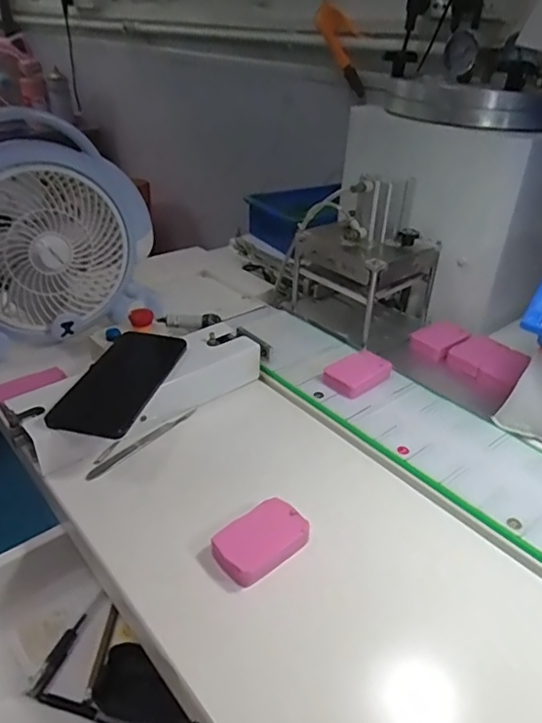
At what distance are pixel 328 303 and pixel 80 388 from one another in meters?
0.411

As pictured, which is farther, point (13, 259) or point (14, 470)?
point (14, 470)

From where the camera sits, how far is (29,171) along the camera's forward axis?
0.616 metres

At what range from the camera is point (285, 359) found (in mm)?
653

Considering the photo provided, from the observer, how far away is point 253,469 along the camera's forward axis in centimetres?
60.4

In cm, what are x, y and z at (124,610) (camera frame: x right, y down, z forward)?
(-13.0, 22.0, 48.7)

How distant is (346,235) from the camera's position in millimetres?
728

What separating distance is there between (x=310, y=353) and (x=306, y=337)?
0.040m

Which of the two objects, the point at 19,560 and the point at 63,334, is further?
the point at 63,334

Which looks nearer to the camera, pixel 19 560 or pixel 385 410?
pixel 19 560

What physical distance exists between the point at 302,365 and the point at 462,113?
1.297 feet

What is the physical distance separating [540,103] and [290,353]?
0.447m

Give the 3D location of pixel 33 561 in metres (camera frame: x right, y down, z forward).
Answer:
(-0.211, 0.178, 0.490)

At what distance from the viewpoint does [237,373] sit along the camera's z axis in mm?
612

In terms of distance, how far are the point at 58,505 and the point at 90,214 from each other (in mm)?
336

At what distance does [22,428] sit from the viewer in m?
0.494

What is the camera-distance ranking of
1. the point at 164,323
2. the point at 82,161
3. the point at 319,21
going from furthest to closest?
the point at 319,21 > the point at 164,323 > the point at 82,161

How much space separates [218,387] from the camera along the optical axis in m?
0.598

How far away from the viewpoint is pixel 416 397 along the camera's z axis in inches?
23.76

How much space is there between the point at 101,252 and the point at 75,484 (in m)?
0.303

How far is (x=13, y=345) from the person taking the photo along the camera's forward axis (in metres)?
0.655

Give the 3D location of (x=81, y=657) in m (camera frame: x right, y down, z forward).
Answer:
(-0.160, 0.250, 0.465)

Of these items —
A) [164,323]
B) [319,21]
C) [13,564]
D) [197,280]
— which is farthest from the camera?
[319,21]
